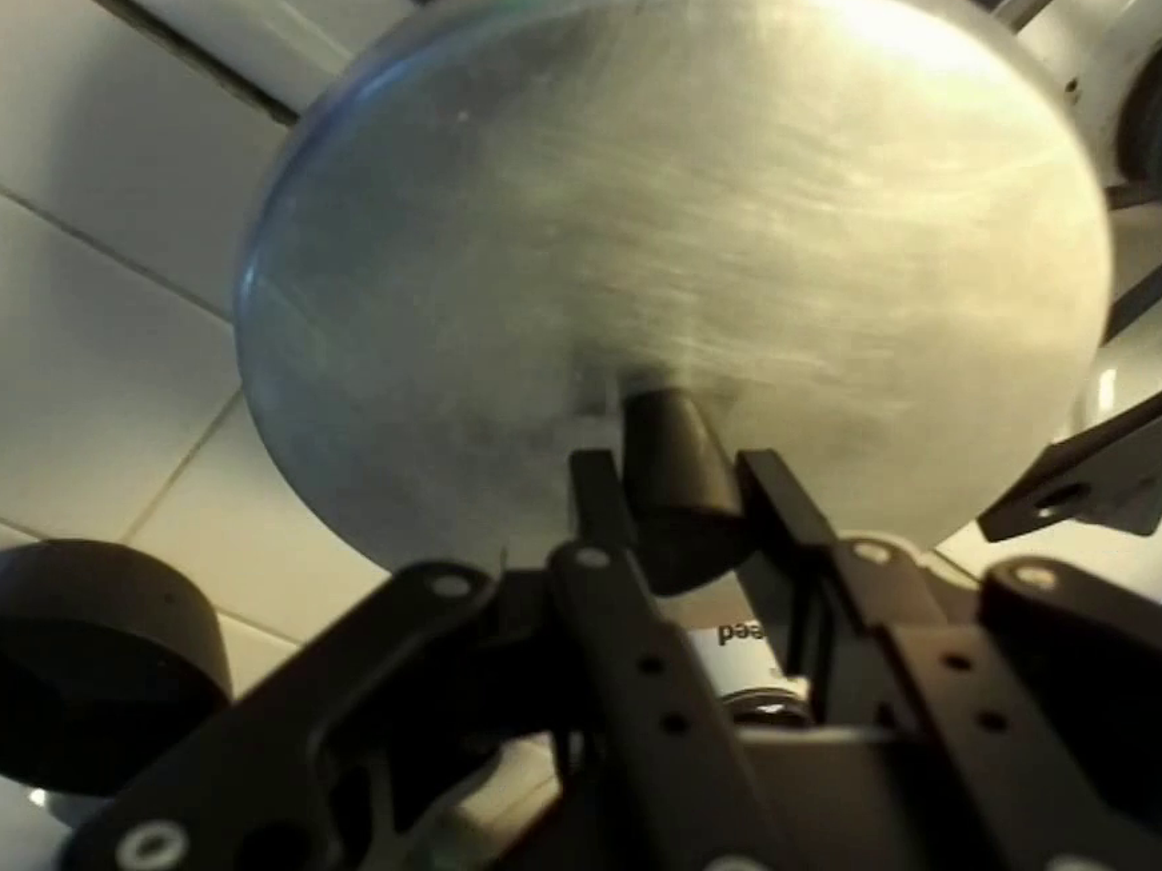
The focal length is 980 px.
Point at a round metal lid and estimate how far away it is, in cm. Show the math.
Pixel: (686, 179)
Opposite edges: (244, 267), (1106, 222)
Span in pixels = √((1106 − 244)² + (267 − 222)²) = 863 px
Physical span ≈ 13.8 cm
Distance = focal length × physical span / span in pixels = 980 × 13.8 / 863 = 15.7 cm
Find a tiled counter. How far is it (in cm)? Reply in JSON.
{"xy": [46, 339], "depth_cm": 29.1}
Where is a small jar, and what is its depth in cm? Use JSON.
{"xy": [731, 656], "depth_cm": 34.8}
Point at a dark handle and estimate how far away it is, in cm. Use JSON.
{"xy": [1125, 472], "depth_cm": 28.1}
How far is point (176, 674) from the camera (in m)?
0.34
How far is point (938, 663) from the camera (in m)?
0.10
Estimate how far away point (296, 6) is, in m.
0.25
